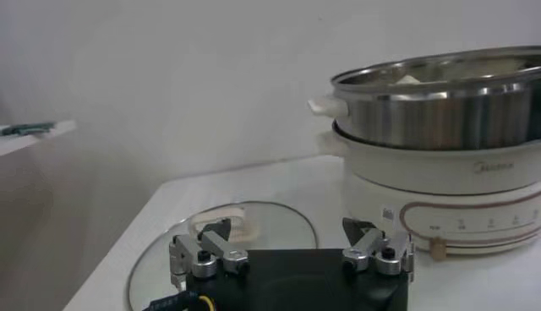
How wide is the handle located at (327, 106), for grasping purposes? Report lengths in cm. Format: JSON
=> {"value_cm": 5.3}
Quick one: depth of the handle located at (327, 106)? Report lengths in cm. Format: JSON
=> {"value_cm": 37.3}
